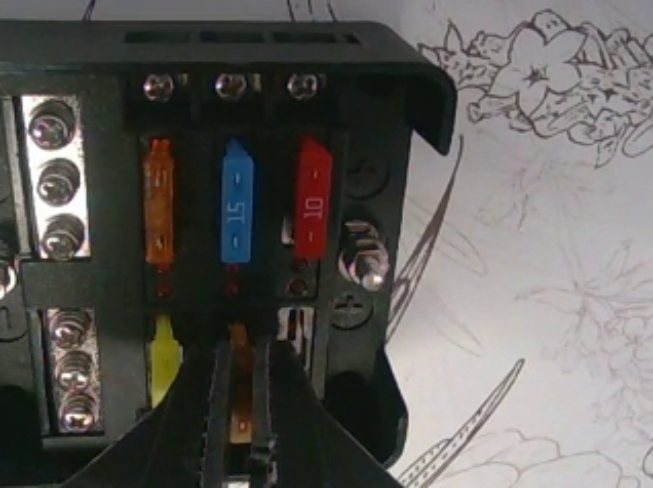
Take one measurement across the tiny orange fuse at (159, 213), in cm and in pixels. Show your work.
Actual span ~ 2.3 cm
Edges: (159, 140), (159, 269)
Apparent span = 269 - 140 = 129 px
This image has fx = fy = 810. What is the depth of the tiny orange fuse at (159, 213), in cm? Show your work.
Depth = focal length * actual span / apparent span = 810 * 2.3 / 129 = 14.4 cm
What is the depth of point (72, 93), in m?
0.129
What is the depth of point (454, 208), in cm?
17.6
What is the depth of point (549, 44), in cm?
16.0
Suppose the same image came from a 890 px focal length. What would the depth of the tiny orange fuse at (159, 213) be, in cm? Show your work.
Depth = focal length * actual span / apparent span = 890 * 2.3 / 129 = 15.9 cm
